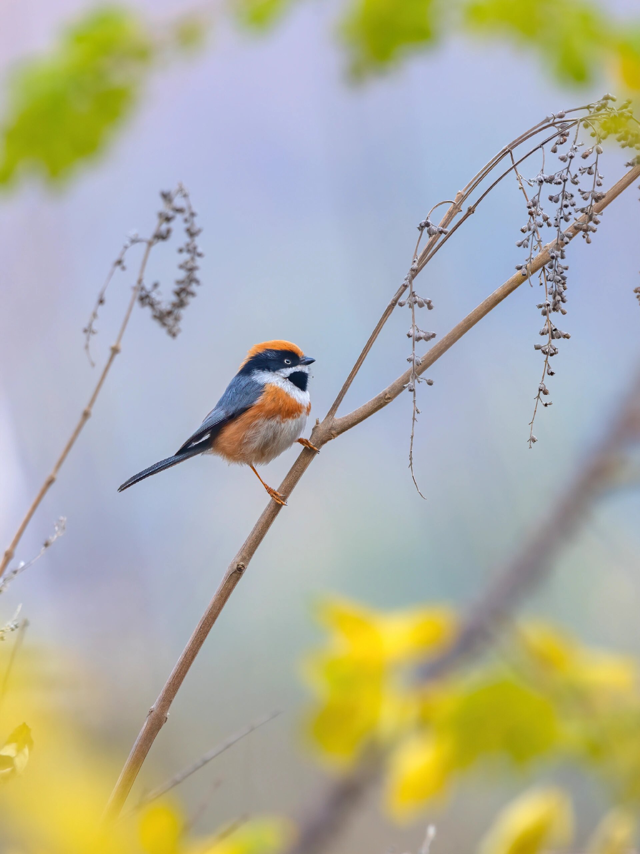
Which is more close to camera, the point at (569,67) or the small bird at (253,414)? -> It's the point at (569,67).
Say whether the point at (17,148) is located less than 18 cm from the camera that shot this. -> No.
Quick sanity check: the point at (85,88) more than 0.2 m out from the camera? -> Yes.
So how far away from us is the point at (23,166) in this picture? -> 30.6 cm, roughly.
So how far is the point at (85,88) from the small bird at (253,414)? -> Roughly 18.2 cm in a straight line.
